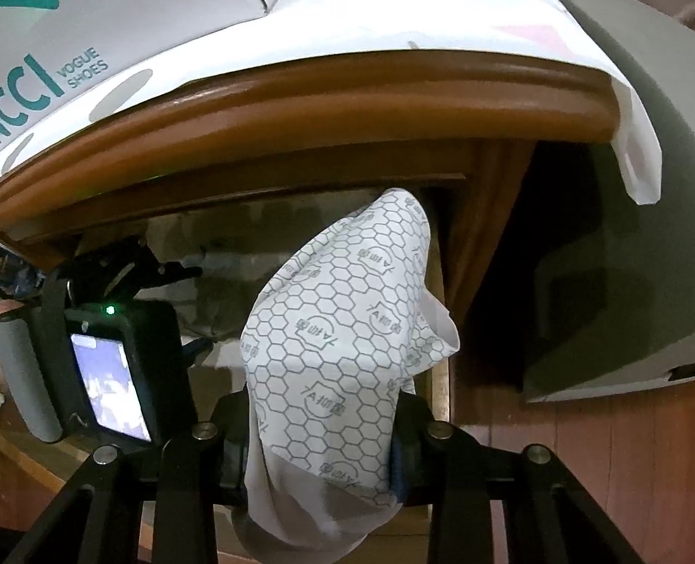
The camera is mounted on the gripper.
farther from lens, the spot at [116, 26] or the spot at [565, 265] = The spot at [565, 265]
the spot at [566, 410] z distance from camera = 17 inches
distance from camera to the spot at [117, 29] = 4 inches
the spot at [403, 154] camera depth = 5 inches
